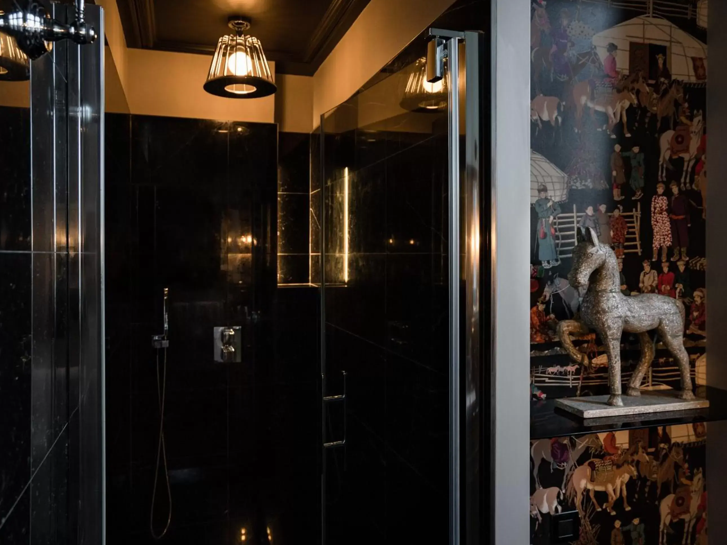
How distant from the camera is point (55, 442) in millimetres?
995

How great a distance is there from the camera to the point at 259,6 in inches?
85.7

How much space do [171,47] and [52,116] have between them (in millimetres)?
1728

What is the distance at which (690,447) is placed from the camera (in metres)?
1.76

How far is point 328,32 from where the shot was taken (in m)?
2.38

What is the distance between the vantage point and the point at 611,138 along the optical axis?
5.47ft

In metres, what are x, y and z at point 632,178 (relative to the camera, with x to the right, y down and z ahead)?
(0.79, -0.27, 1.69)

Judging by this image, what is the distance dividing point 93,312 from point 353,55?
5.24 ft

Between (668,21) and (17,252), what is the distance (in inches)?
70.2

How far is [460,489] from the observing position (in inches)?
51.1

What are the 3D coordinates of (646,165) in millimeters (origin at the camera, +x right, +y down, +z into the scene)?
(835, -315, 1695)

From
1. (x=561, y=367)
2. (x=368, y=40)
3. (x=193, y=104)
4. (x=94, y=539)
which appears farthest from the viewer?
(x=193, y=104)

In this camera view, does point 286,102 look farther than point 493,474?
Yes

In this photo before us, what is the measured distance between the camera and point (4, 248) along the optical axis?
79 cm

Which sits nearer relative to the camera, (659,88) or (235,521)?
(659,88)

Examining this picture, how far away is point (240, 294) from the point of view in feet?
8.68

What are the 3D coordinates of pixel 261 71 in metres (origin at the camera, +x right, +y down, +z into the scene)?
(-0.41, -0.81, 2.38)

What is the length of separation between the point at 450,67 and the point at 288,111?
1.71m

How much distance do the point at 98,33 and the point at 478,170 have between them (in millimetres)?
777

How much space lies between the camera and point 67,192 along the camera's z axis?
1050 millimetres

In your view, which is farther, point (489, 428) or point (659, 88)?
point (659, 88)

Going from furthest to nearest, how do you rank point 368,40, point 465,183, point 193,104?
point 193,104 > point 368,40 > point 465,183

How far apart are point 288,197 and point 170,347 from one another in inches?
34.0
